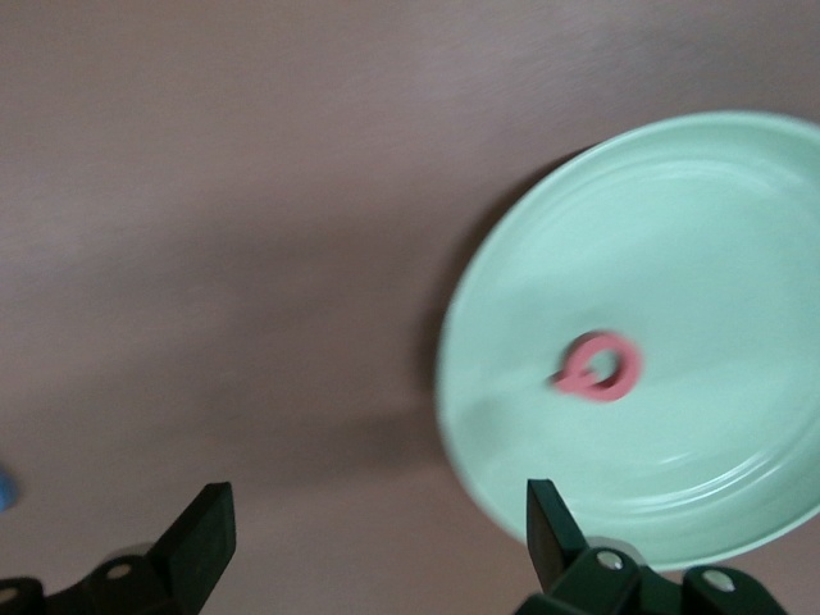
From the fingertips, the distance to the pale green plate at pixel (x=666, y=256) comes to 151 mm.
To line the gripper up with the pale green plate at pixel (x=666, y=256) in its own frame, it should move 119 mm right and 76 mm up.
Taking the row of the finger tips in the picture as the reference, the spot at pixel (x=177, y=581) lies below it.
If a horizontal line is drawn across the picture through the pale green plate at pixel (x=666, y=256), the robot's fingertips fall below it.
